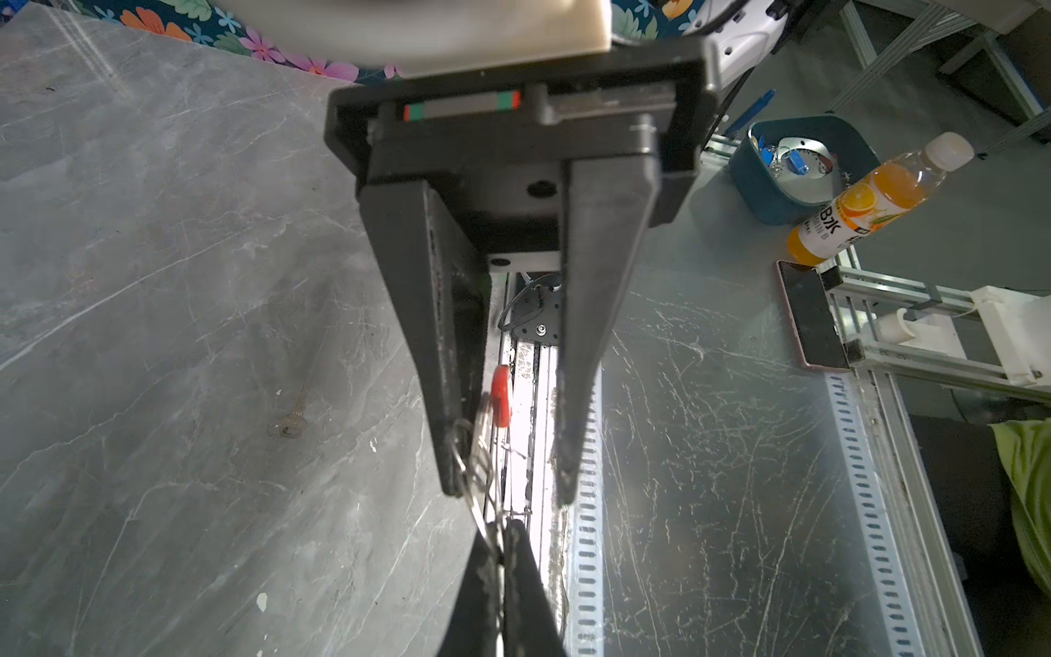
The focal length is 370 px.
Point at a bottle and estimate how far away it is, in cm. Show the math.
Position in the image: (906, 179)
Edges: (865, 176), (893, 220)
Size in pixels = sqrt((893 - 865)^2 + (220 - 176)^2) = 52 px
Actual size ≈ 6.4 cm
Depth = focal length * actual size / size in pixels = 370 * 6.4 / 52 = 45.5 cm
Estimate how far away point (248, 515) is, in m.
0.344
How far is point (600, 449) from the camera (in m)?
0.424
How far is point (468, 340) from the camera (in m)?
0.125
